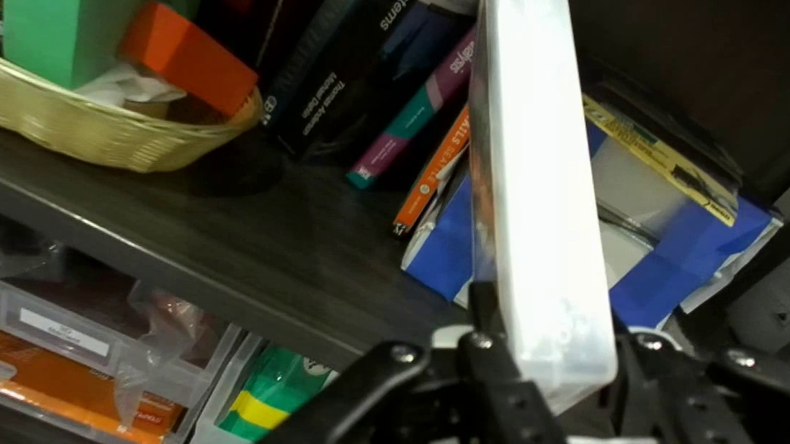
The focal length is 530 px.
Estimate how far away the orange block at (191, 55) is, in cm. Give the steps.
Physical size ≈ 3.8 cm
Opposite edges: (175, 85), (205, 33)
Size in pixels = √((205 - 175)² + (85 - 33)²) = 60 px
Depth = focal length × physical size / size in pixels = 530 × 3.8 / 60 = 33.6 cm
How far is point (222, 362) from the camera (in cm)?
49.5
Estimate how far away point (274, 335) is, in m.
0.338
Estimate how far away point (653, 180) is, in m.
0.365
